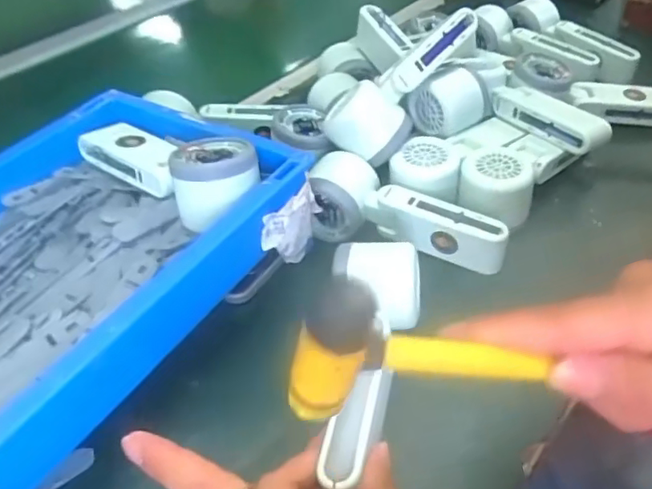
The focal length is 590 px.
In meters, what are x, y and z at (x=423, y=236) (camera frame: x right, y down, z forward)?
(0.074, -0.006, 0.437)

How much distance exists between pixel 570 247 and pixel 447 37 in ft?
0.663

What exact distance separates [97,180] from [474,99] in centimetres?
31.3

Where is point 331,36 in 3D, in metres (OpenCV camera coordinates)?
(0.028, -0.842, 2.349)

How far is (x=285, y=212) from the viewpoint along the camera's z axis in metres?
0.419

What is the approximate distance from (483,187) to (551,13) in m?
0.339

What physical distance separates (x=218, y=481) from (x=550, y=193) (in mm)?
354

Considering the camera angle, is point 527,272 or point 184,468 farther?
point 527,272

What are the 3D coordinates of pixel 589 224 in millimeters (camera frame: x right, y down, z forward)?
(219, -17, 467)

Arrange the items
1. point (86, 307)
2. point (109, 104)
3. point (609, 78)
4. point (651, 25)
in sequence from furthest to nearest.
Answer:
point (651, 25) → point (609, 78) → point (109, 104) → point (86, 307)

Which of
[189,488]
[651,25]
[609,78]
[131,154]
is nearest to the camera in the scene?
[189,488]

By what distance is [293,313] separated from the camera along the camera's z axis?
443 mm

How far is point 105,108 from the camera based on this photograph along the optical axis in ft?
1.644

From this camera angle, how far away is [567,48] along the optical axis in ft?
1.919

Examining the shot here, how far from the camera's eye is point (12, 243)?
427 millimetres

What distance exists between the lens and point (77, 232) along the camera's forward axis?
1.425ft

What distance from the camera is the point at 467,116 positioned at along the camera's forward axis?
0.503m

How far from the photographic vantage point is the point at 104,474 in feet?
1.196

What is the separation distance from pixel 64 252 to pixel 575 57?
0.498 metres

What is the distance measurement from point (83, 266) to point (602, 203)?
39.6 centimetres

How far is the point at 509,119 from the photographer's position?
51.0 cm

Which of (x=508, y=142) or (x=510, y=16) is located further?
(x=510, y=16)

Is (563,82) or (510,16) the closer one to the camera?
(563,82)
